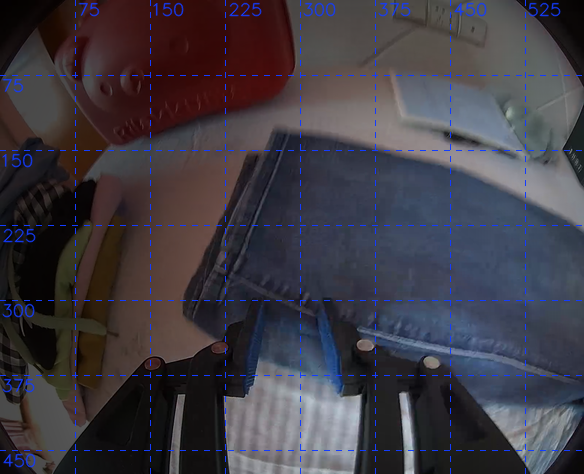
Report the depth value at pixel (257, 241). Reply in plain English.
The z-distance from the camera to pixel (257, 241) is 14.8 centimeters.
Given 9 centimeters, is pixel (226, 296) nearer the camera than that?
no
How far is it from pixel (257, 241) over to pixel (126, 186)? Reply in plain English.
From pixel (257, 241) to pixel (126, 186) it is 21.0 centimeters.
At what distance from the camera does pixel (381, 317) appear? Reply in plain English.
In camera coordinates, pixel (381, 317) has a depth of 11.2 centimeters.
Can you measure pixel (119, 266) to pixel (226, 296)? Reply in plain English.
The distance separating pixel (119, 266) and pixel (226, 296) is roughly 12.9 centimeters.
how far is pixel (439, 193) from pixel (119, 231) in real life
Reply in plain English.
In the real scene, pixel (119, 231) and pixel (439, 193) are separated by 28.1 centimeters, point to point.
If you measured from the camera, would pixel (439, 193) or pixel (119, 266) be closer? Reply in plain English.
From the camera's viewpoint, the closer of pixel (439, 193) and pixel (119, 266) is pixel (439, 193).
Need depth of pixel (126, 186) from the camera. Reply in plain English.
In this image, the depth of pixel (126, 186) is roughly 22.1 centimeters.
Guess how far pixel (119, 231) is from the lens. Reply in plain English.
Pixel (119, 231) sits 17.7 centimeters from the camera.
